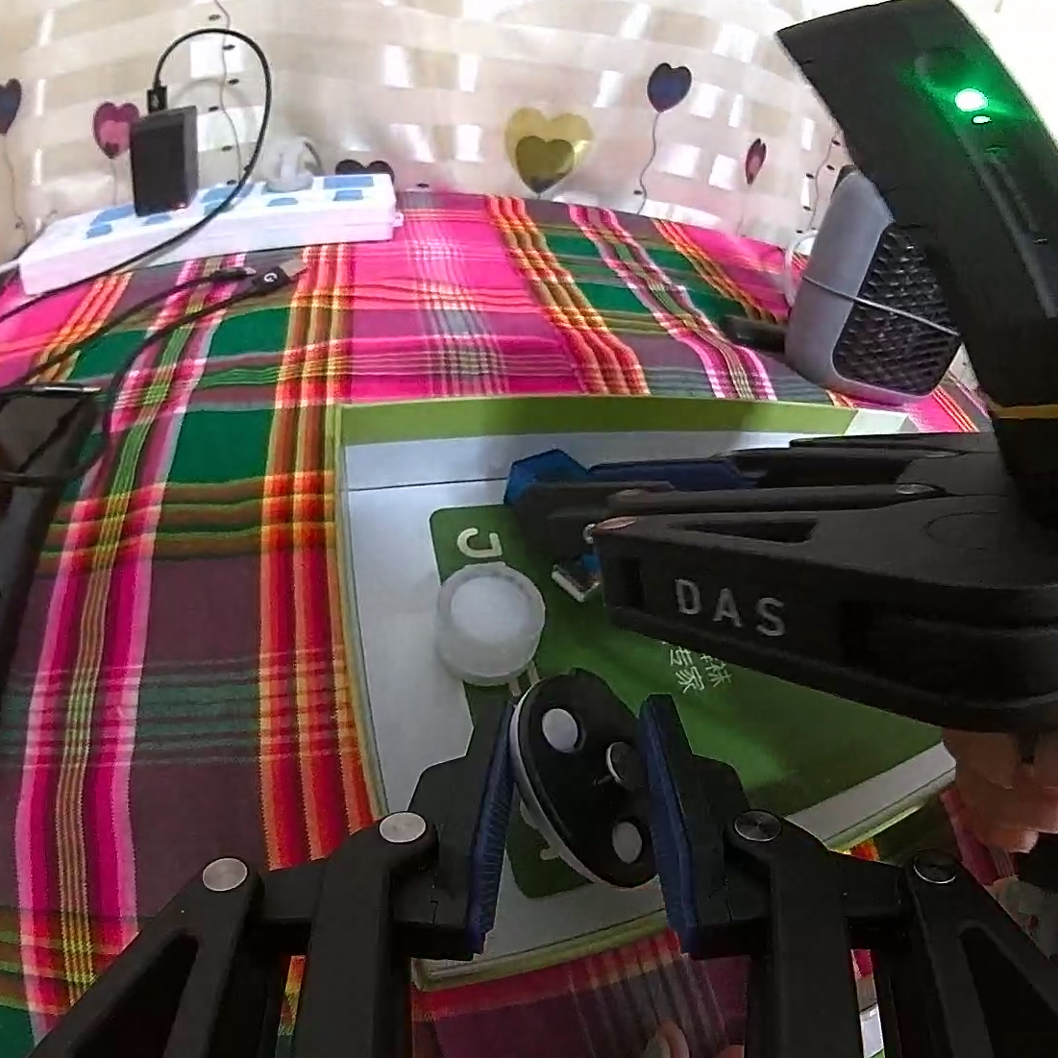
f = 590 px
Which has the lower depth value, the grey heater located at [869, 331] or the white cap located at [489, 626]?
The white cap.

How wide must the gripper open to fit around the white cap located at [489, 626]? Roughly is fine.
Around 3 centimetres.

